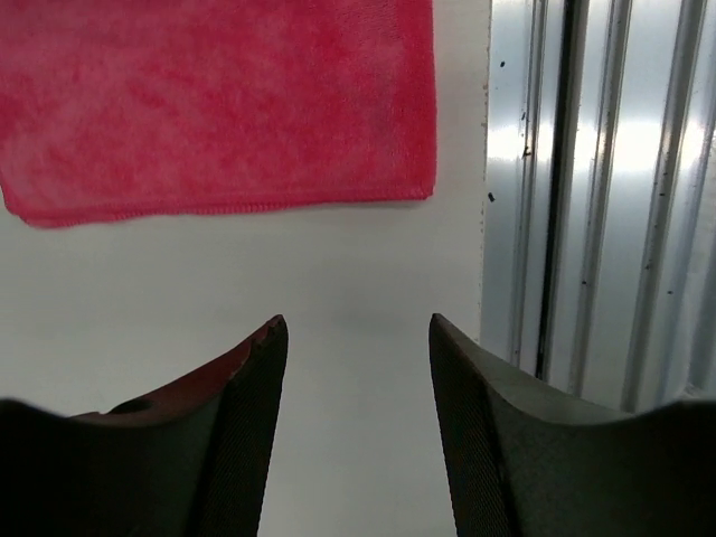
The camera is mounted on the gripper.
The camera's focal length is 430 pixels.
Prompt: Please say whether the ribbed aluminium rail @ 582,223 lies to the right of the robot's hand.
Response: Yes

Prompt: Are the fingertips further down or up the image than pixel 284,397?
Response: Up

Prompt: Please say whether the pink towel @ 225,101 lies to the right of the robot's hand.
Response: No

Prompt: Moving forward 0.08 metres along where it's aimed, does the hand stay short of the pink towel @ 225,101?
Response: Yes

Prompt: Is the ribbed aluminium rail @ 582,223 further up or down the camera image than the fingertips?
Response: Up

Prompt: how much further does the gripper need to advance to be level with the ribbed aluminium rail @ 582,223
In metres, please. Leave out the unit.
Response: 0.086

